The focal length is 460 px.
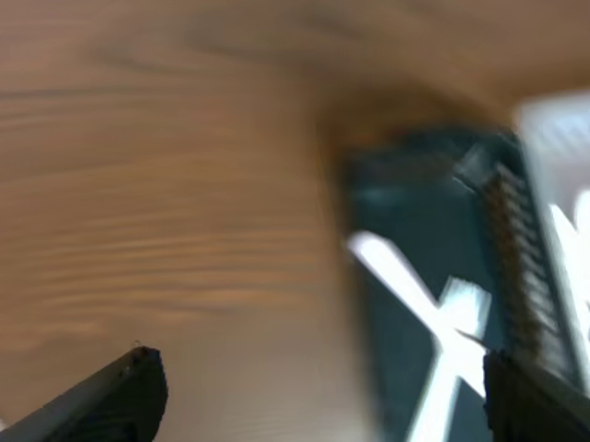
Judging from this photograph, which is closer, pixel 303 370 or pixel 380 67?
pixel 303 370

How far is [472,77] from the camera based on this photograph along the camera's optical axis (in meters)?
0.396

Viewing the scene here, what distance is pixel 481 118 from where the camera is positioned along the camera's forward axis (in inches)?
15.34

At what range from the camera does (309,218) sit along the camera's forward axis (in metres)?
0.387

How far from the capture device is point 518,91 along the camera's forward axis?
0.391 metres

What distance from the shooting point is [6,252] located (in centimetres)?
40.3

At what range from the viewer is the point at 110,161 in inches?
16.11

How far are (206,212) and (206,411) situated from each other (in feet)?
0.520

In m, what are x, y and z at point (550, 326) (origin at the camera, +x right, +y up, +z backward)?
(0.165, -0.068, -0.289)

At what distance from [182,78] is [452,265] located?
11.20 inches

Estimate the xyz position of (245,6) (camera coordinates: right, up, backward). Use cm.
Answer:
(-4.6, 19.9, -42.4)

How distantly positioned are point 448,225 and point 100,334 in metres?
0.297

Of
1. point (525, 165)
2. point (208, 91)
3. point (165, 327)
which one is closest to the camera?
point (525, 165)

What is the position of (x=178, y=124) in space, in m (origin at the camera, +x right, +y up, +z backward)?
(-0.102, 0.085, -0.410)

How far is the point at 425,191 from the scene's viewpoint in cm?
37.3

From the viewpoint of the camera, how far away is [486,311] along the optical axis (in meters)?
0.357

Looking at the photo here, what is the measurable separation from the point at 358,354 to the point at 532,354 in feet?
0.415

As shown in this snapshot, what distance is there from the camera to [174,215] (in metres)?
0.396

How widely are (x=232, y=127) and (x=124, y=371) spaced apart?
1.106 feet

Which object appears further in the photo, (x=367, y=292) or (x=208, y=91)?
(x=208, y=91)

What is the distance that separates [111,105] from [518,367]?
41.2 cm

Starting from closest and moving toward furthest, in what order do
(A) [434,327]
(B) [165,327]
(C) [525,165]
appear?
(C) [525,165]
(A) [434,327]
(B) [165,327]
